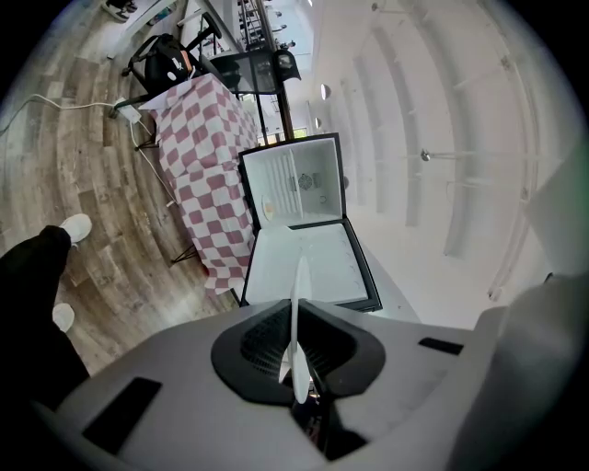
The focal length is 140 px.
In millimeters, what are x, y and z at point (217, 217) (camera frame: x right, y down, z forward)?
(-346, -73, 585)

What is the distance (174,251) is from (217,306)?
78.0 cm

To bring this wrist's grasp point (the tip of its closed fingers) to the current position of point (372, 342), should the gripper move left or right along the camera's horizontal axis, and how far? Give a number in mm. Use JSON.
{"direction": "right", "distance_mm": 28}

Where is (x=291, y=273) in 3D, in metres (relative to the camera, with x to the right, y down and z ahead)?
(-0.009, 0.144, 0.484)

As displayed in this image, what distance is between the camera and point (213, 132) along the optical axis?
0.446 metres

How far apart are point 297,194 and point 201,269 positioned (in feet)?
3.658

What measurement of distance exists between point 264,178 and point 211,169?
0.347 m

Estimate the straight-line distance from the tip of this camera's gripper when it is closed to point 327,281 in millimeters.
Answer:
361

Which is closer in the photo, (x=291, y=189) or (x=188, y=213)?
(x=188, y=213)

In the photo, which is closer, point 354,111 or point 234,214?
point 234,214

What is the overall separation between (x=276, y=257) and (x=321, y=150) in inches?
24.69

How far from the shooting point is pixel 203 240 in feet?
2.099

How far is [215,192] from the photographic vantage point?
539 mm

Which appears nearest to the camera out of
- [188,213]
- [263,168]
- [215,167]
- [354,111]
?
[215,167]

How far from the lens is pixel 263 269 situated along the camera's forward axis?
51.0 cm

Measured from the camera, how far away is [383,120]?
2.144 m

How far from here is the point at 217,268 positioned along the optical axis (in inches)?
28.55

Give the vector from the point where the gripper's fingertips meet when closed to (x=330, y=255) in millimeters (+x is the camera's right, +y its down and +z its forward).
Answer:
(132, 29, 399)

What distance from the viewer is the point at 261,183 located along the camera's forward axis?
0.771m

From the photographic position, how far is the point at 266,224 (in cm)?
75.1

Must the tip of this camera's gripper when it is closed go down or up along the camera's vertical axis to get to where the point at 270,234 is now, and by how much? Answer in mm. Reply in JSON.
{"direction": "up", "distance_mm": 51}

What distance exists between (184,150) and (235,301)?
1727 mm

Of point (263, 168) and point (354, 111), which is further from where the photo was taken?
point (354, 111)

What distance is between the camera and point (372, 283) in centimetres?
38.9

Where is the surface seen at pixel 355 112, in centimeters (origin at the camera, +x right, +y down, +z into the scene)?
(135.8, -265.4, 231.6)

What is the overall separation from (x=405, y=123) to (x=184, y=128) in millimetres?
3431

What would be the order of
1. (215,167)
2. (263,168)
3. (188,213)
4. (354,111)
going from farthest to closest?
(354,111)
(263,168)
(188,213)
(215,167)
